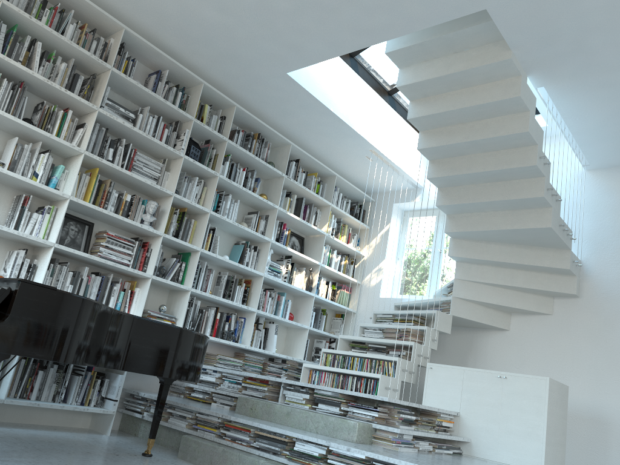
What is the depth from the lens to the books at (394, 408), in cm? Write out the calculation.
Opposite edges: (378, 406), (413, 411)
True size parallel to the image plane: about 25.1 cm
Size in the image = sqrt((413 - 378)^2 + (411 - 406)^2) = 35 px
Focal length: about 540 px
Distance from the camera = focal length * true size / size in the image = 540 * 25.1 / 35 = 387.3 cm
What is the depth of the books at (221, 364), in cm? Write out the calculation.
Opposite edges: (204, 361), (242, 365)
True size parallel to the image plane: about 37.1 cm
Size in the image = sqrt((242 - 204)^2 + (365 - 361)^2) = 38 px
Distance from the camera = focal length * true size / size in the image = 540 * 37.1 / 38 = 527.2 cm
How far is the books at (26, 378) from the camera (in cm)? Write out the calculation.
Opposite edges: (32, 358), (18, 398)
True size parallel to the image plane: about 29.9 cm
Size in the image = sqrt((32 - 18)^2 + (398 - 358)^2) = 42 px
Distance from the camera = focal length * true size / size in the image = 540 * 29.9 / 42 = 384.4 cm
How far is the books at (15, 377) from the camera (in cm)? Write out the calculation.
Opposite edges: (20, 357), (9, 397)
True size parallel to the image plane: about 28.8 cm
Size in the image = sqrt((20 - 9)^2 + (397 - 357)^2) = 41 px
Distance from the camera = focal length * true size / size in the image = 540 * 28.8 / 41 = 379.3 cm
